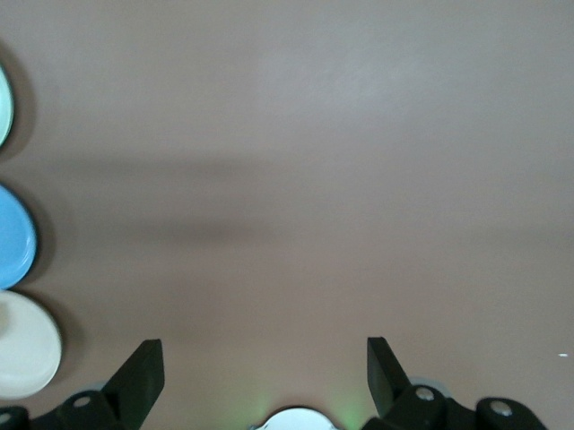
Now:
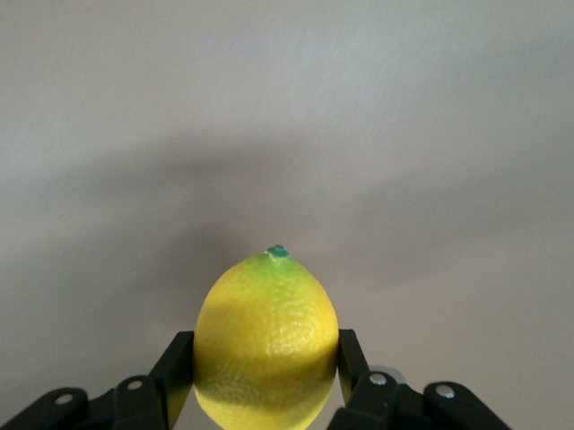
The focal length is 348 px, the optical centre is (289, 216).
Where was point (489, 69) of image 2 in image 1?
[409, 61]
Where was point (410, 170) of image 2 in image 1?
[359, 100]
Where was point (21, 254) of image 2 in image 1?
[154, 84]
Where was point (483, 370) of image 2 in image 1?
[372, 228]
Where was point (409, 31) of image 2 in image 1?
[375, 31]
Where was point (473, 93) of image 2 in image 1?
[399, 70]
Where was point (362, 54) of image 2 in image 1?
[351, 35]
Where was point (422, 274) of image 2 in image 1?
[353, 160]
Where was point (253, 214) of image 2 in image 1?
[276, 99]
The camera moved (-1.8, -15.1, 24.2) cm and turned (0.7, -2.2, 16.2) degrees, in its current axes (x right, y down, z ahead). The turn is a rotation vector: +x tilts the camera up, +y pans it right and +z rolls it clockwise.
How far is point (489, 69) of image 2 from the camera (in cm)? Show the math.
Same point in image 1: (409, 61)
Lens distortion: small
With the camera's turn undone = (409, 61) rotated by (-0.7, 2.2, -16.2) degrees = (375, 35)
Disparity in x = 375 - 489 = -114 px
Pixels from centre = 375 - 289 = 86 px
Depth = (focal length · move right - pixels from centre · move ahead) / disparity = (348 · (-1.8) - 86 · 24.2) / (-114) = (-626.4 - 2081.2) / (-114) = -2707.6 / (-114) = 23.8 cm
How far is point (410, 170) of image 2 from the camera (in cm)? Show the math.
Same point in image 1: (359, 100)
Lens distortion: small
With the camera's turn undone = (359, 100) rotated by (-0.7, 2.2, -16.2) degrees = (338, 87)
Disparity in y = 87 - 170 = -83 px
Pixels from centre = 87 - 216 = -129 px
Depth = (focal length · move down - pixels from centre · move ahead) / disparity = (348 · (-15.1) - (-129) · 24.2) / (-83) = (-5254.8 - (-3121.8)) / (-83) = -2133 / (-83) = 25.7 cm
